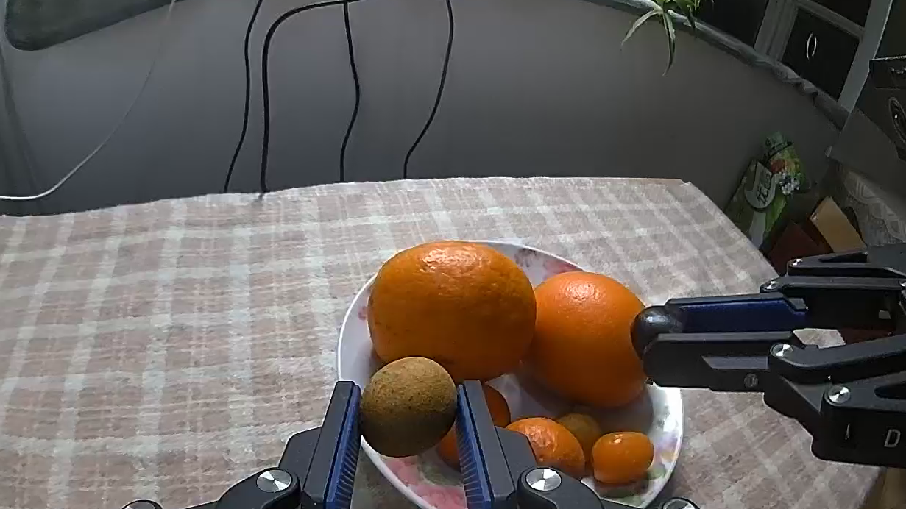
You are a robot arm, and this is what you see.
On a mirror-reversed display of this view, which side of the round brown fruit at (408, 406) would the green packet at (768, 184) show up on, left or right?
a: left b: right
a
Would you need to subtract from the floral plate at (664, 430)'s x-coordinate to reach the centre's x?
a: yes b: no
a
From the camera's view, which side of the green packet at (768, 184) should you push, left or right, to slide it toward the round brown fruit at (408, 406)?
a: right b: left
a
Suppose the round brown fruit at (408, 406) and the green packet at (768, 184) were aligned directly in front of the lens, one behind the other. Which would hide the other, the round brown fruit at (408, 406) or the green packet at (768, 184)?
a: the round brown fruit b: the green packet
a
